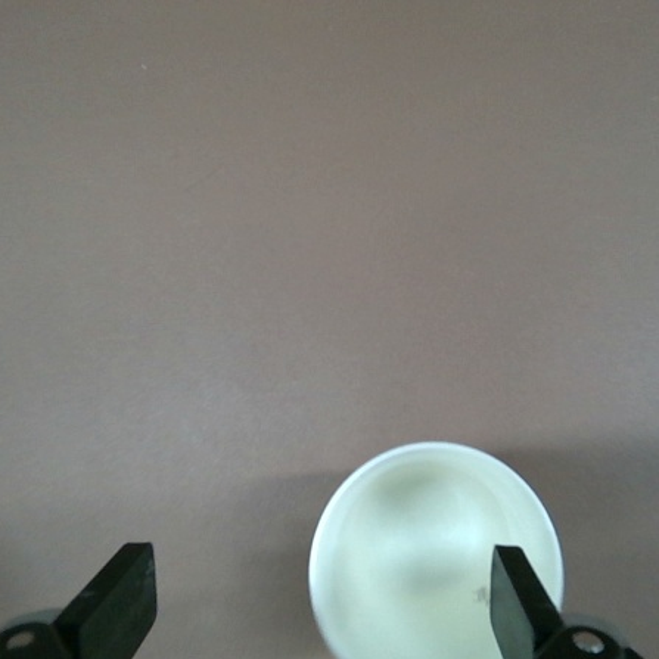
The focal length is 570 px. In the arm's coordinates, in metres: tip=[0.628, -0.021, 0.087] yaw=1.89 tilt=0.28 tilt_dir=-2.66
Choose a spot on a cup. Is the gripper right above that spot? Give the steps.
Cup: at (410, 530)
Where the gripper would land: (331, 562)
Error right in the picture ≈ 0.027 m
Error up in the picture ≈ 0.007 m
Picture right, in the arm's axes = (cos(yaw), sin(yaw)) = (cos(1.89), sin(1.89)) = (-0.314, 0.949)
Picture up, in the arm's axes = (-sin(yaw), cos(yaw)) = (-0.949, -0.314)
Move = error right * picture right + error up * picture up = 0.027 * (-0.314, 0.949) + 0.007 * (-0.949, -0.314) = (-0.015, 0.023) m
Target = tip + move = (0.628, -0.021) + (-0.015, 0.023) = (0.613, 0.002) m
Distance to move = sqrt((-0.015)^2 + 0.023^2) = 0.027 m
Lined up (within 0.02 m)? 0.027 >= 0.02, so no
